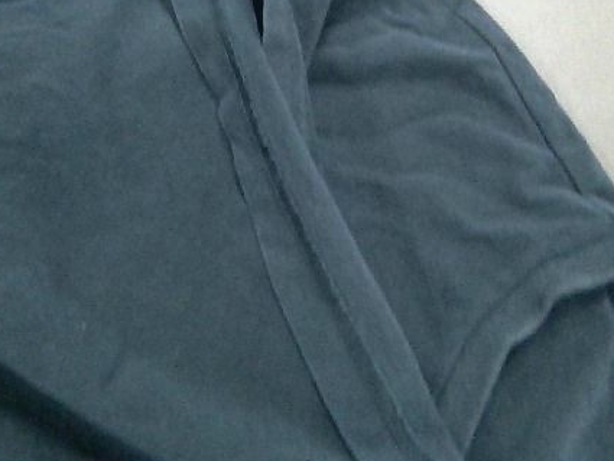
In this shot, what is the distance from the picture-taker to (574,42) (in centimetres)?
29.5

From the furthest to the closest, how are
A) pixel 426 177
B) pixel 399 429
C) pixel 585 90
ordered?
pixel 585 90 → pixel 426 177 → pixel 399 429

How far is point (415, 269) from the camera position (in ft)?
0.805

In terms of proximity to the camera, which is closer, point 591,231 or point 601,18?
point 591,231

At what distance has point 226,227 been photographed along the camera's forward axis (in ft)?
0.827

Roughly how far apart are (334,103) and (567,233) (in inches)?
4.04

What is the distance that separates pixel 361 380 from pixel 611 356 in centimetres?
9.1

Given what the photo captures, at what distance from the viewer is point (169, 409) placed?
23.3 cm

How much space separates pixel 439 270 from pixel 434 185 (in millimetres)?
33

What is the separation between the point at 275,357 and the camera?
245 mm

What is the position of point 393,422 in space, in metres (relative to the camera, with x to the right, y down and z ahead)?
(0.030, 0.067, 0.235)

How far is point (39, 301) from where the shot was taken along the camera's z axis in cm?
24.0

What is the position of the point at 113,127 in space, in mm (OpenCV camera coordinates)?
(-77, -41, 264)

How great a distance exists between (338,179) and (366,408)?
0.085 meters

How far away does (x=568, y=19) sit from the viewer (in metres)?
0.298

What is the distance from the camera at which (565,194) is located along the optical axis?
0.841ft

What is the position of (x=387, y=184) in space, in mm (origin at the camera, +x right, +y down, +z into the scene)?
(31, -18, 256)

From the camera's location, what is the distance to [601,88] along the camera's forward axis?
28.8cm

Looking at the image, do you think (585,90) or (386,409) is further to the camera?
(585,90)

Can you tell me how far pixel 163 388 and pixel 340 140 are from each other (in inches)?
4.49

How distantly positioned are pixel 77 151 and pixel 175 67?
0.052 m

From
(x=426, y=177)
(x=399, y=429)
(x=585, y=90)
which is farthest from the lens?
(x=585, y=90)

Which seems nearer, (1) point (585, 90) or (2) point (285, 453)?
(2) point (285, 453)
